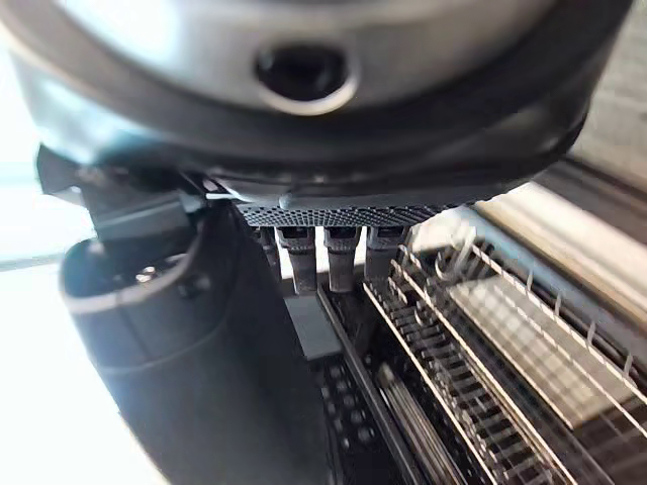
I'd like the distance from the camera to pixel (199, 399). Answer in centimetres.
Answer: 5.5 cm
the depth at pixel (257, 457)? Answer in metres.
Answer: 0.062 m
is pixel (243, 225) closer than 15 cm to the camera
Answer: yes
